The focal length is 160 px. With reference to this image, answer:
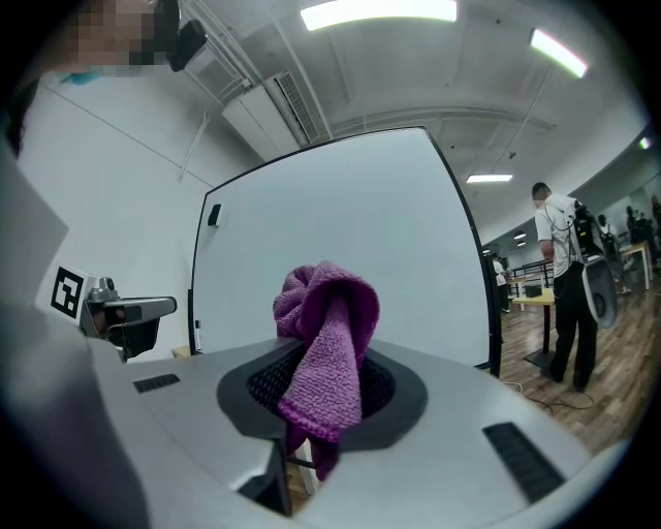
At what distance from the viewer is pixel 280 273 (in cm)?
49.6

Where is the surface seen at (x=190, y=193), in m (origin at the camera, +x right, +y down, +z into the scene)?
(-1.157, -0.553, 0.997)

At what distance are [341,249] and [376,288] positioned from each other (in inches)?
5.88

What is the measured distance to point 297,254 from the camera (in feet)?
1.611

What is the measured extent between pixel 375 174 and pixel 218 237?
0.706 meters

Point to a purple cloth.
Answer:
(324, 340)

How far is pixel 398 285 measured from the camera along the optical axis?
387 millimetres

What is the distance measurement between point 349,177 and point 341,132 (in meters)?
2.170

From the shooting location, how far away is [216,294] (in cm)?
56.8

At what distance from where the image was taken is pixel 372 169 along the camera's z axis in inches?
18.82

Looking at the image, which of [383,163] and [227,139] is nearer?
[383,163]

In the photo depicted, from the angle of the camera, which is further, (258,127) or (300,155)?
(258,127)

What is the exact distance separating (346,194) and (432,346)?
50.8 cm

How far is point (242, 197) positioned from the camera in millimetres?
634

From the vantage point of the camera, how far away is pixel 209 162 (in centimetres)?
117.7

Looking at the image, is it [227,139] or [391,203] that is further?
[227,139]

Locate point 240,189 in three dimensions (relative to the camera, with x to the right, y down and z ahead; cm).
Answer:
(-42.3, -33.6, 65.4)

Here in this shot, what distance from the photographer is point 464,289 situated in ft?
1.086
